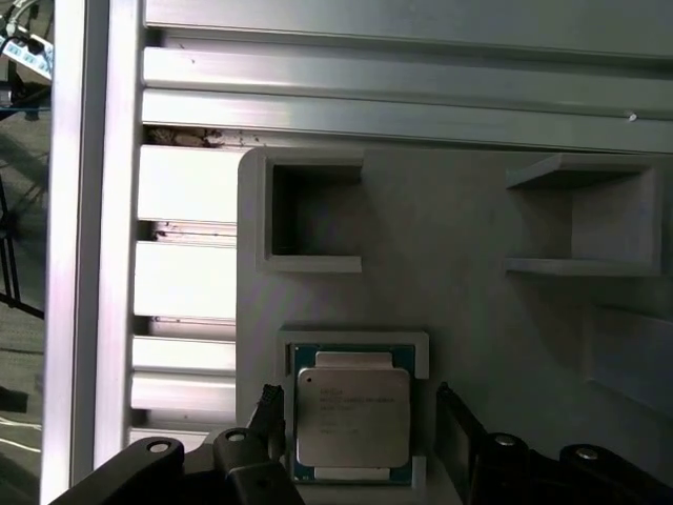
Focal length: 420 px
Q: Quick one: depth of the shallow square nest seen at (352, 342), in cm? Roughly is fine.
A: 16
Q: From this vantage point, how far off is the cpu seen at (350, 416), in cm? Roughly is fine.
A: 15
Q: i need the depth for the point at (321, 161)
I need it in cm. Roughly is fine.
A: 13
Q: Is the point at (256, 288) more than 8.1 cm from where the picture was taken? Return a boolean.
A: True
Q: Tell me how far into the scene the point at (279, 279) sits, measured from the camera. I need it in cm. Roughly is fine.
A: 17
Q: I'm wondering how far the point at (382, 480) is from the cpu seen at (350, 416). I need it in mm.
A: 30
